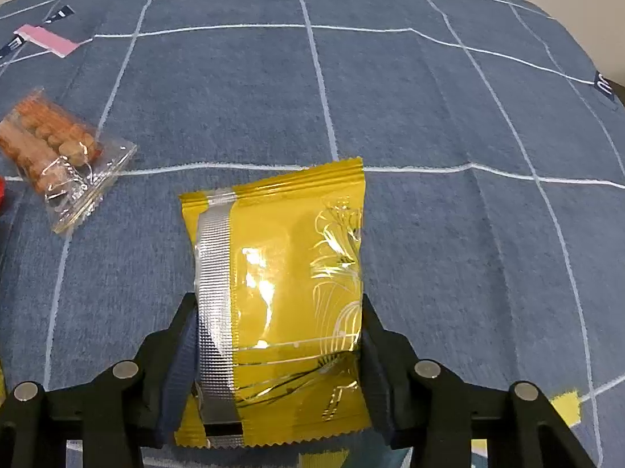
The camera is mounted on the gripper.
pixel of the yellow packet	[278, 282]
